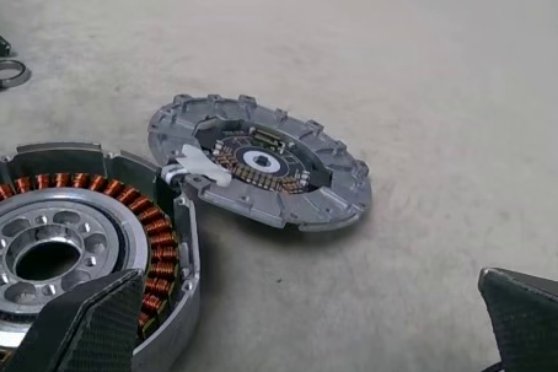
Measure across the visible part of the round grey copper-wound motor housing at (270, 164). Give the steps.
Real size ≈ 8.6 cm
Edges: (150, 120), (370, 202)
Apparent size = √((370 − 150)² + (202 − 120)²) = 235 px
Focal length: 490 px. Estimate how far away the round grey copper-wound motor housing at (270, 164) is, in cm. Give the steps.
Distance from the camera = focal length × real size / apparent size = 490 × 8.6 / 235 = 17.9 cm
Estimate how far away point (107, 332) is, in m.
0.077
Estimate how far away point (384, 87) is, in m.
0.256
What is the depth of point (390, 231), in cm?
18.7
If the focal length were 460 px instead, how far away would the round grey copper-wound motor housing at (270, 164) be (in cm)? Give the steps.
Distance from the camera = focal length × real size / apparent size = 460 × 8.6 / 235 = 16.8 cm
